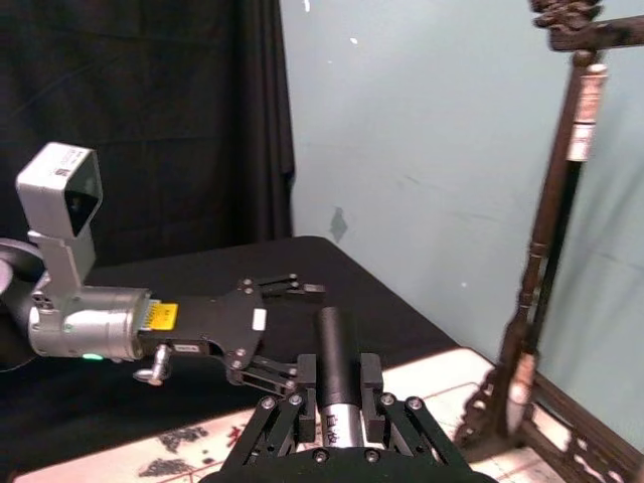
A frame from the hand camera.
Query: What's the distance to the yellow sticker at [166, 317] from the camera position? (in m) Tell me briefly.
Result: From the viewpoint of this photo, the yellow sticker at [166, 317] is 0.308 m away.
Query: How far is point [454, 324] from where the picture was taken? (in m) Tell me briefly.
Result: Point [454, 324] is at a depth of 0.528 m.
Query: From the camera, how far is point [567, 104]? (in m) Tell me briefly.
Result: Point [567, 104] sits 0.229 m from the camera.
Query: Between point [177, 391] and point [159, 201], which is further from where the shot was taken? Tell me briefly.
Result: Comparing point [177, 391] and point [159, 201], the more distant object is point [159, 201].
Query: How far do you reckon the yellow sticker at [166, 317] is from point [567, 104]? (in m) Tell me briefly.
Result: The distance separating the yellow sticker at [166, 317] and point [567, 104] is roughly 0.308 m.
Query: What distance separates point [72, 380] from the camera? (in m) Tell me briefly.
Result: In camera coordinates, point [72, 380] has a depth of 0.427 m.
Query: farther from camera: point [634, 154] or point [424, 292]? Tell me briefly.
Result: For point [634, 154] versus point [424, 292], the deeper object is point [424, 292].
